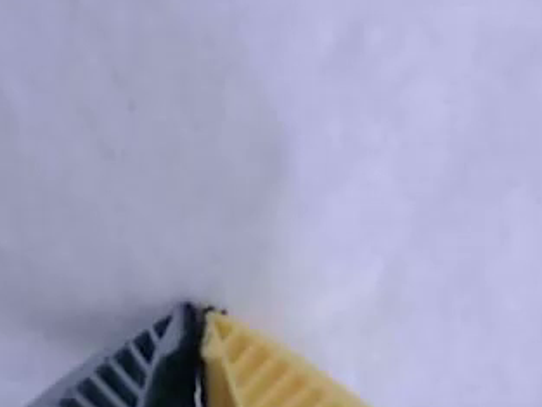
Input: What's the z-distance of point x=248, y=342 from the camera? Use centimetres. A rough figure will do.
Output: 11cm.
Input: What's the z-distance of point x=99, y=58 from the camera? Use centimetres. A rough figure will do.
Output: 11cm.
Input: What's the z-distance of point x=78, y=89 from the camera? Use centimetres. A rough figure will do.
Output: 11cm.
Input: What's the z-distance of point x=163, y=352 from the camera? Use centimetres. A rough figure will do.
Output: 11cm.
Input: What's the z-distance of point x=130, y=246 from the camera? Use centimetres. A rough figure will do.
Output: 12cm.
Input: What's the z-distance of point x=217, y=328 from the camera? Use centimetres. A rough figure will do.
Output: 12cm.
